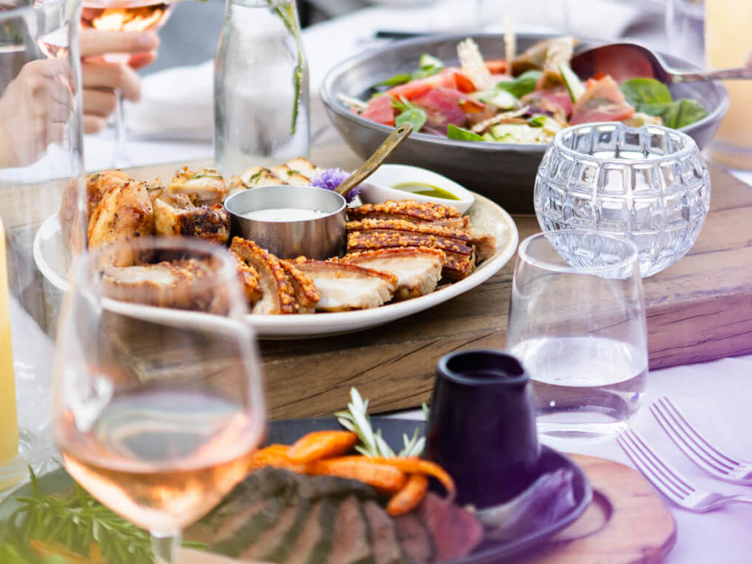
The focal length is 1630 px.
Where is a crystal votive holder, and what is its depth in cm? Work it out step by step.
Pixel: (626, 188)
Edge pixels: (540, 165), (707, 209)
Size in the image = sqrt((707 - 540)^2 + (209 - 165)^2) = 173 px
Actual size: about 10.1 cm
Depth = focal length * actual size / size in the image = 1630 * 10.1 / 173 = 95.2 cm
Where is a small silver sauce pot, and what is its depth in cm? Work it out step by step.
Pixel: (308, 199)
Edge pixels: (233, 234), (412, 130)
Size in the image = sqrt((412 - 233)^2 + (234 - 130)^2) = 207 px
Actual size: about 11.9 cm
Depth = focal length * actual size / size in the image = 1630 * 11.9 / 207 = 93.7 cm
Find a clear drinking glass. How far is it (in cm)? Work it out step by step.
Pixel: (580, 330)
Edge pixels: (570, 230), (590, 438)
Size in the image = sqrt((590 - 570)^2 + (438 - 230)^2) = 209 px
Actual size: about 10.6 cm
Depth = focal length * actual size / size in the image = 1630 * 10.6 / 209 = 82.7 cm
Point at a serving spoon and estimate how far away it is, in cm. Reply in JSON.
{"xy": [654, 67], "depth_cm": 126.7}
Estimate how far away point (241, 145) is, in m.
1.101
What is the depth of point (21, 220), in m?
0.738
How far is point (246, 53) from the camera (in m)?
1.082
